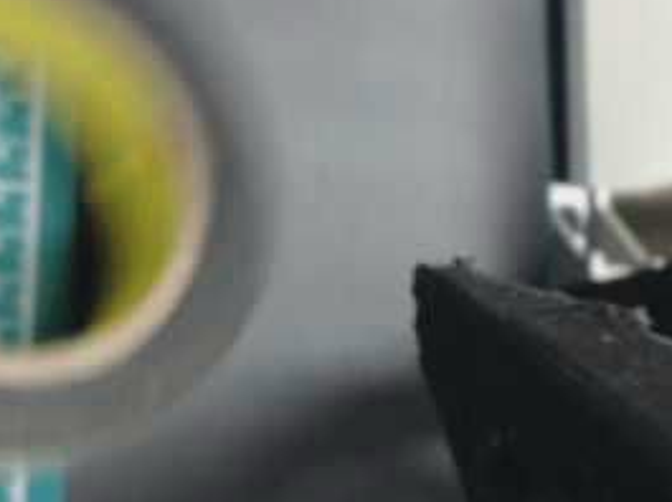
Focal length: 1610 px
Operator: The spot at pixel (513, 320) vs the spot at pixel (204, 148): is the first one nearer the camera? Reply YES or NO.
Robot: YES
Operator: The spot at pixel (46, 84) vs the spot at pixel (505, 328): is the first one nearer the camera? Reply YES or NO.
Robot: NO
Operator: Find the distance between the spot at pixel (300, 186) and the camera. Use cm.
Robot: 36.5
